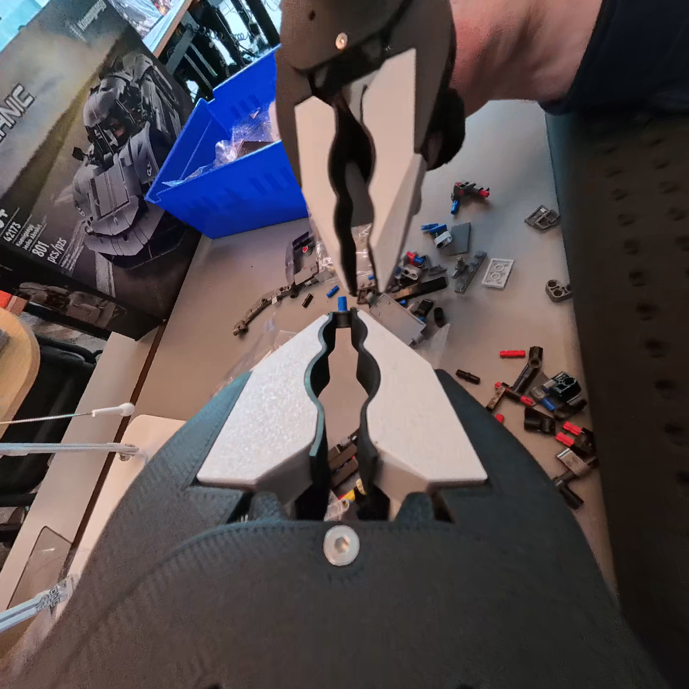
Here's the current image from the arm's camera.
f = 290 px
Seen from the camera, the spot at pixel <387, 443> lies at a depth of 71 millimeters.
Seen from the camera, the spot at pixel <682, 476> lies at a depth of 132 millimeters.
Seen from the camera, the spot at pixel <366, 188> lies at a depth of 183 millimeters.
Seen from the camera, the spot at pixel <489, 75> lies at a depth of 174 millimeters.
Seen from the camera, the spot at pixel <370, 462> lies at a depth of 71 millimeters.
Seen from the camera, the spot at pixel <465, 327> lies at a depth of 229 millimeters.
